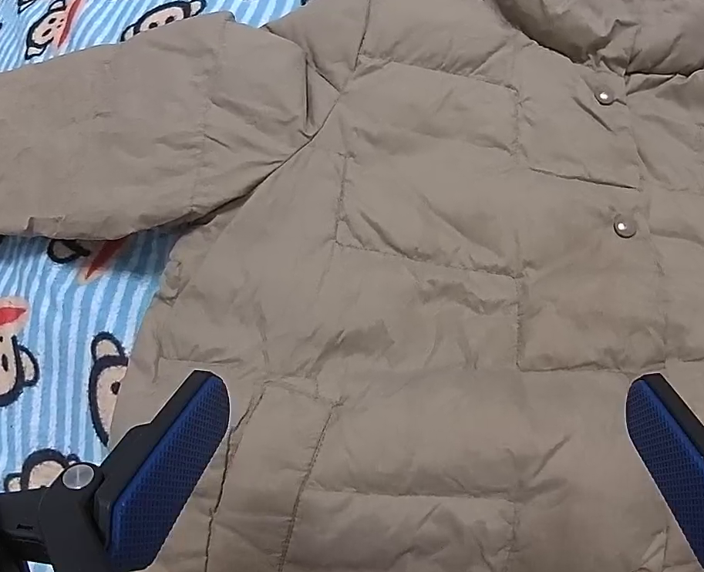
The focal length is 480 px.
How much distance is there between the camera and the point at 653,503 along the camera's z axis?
0.182 meters

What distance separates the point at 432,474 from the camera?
0.197 m

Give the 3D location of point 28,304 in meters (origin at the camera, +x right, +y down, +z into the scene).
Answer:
(-0.228, 0.019, 0.278)

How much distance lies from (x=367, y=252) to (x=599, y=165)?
0.158m

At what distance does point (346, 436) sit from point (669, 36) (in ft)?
1.131

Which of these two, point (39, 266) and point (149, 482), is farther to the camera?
point (39, 266)

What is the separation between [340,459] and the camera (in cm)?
20.7

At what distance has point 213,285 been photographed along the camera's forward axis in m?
0.249

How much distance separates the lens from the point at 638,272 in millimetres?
234

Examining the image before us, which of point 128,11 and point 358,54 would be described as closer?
point 358,54

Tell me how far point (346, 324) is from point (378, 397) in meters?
0.040

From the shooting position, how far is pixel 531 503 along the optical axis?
0.187m

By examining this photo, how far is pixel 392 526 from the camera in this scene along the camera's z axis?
19.5 cm

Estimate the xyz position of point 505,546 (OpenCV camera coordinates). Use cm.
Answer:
(6.4, 12.0, 18.5)

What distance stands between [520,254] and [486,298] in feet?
0.109

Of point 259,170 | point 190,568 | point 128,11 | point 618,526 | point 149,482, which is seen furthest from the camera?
point 128,11

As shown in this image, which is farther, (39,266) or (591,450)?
(39,266)

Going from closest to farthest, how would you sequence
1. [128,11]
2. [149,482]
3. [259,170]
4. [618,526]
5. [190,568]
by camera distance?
[149,482] → [618,526] → [190,568] → [259,170] → [128,11]

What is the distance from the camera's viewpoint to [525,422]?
0.650 ft

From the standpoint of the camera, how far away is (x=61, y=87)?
299mm

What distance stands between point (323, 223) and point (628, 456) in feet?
0.644

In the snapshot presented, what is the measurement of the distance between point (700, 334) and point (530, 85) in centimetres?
19.2

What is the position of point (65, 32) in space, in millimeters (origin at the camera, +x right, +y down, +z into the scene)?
(-277, -219, 336)
